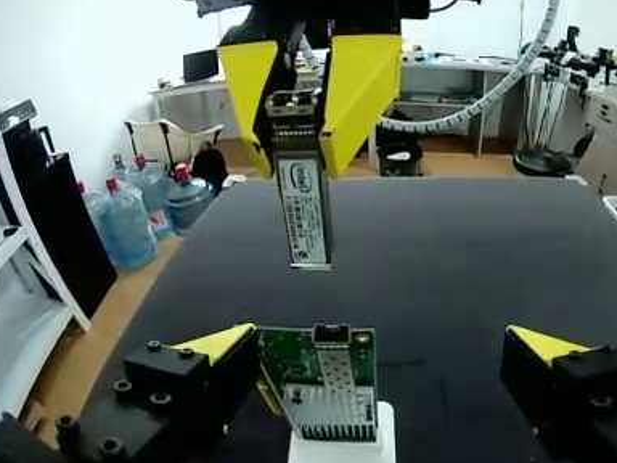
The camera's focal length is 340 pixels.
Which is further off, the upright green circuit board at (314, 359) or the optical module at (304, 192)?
the upright green circuit board
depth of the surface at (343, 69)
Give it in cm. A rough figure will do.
10 centimeters
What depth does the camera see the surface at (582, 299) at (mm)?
284 millimeters
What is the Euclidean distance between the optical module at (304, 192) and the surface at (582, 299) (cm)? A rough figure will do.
36 centimeters
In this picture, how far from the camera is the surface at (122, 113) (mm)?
2113 millimeters
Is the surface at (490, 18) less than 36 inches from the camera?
no
